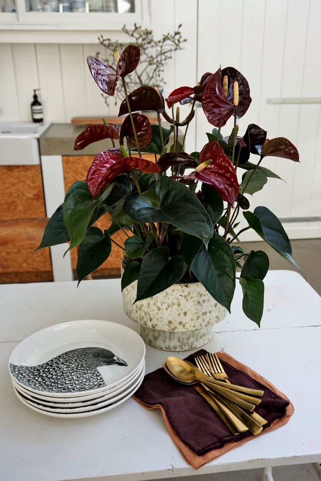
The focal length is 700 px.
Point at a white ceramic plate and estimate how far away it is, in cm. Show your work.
Position in the image: (76, 358)
Edges: (9, 368), (144, 348)
Size in the image = sqrt((144 - 9)**2 + (368 - 348)**2) = 136 px
Actual size ~ 23.0 cm
Depth = focal length * actual size / size in the image = 700 * 23.0 / 136 = 118.4 cm
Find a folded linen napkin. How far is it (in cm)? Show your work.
Position in the image: (201, 417)
Edges: (133, 397), (293, 409)
Size in the image = sqrt((293 - 133)**2 + (409 - 397)**2) = 160 px
Actual size ~ 25.1 cm
Depth = focal length * actual size / size in the image = 700 * 25.1 / 160 = 109.8 cm
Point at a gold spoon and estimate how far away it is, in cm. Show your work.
Position in the image: (195, 377)
Edges: (166, 360), (253, 409)
Size in the image = sqrt((253 - 166)**2 + (409 - 360)**2) = 100 px
Actual size ~ 16.5 cm
Depth = focal length * actual size / size in the image = 700 * 16.5 / 100 = 115.5 cm
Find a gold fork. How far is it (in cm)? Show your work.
Position in the image: (219, 370)
Edges: (202, 356), (265, 423)
Size in the image = sqrt((265 - 202)**2 + (423 - 356)**2) = 92 px
Actual size ~ 15.7 cm
Depth = focal length * actual size / size in the image = 700 * 15.7 / 92 = 119.5 cm
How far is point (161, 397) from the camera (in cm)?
112.3
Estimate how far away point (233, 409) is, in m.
1.091
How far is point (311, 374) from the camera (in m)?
1.185
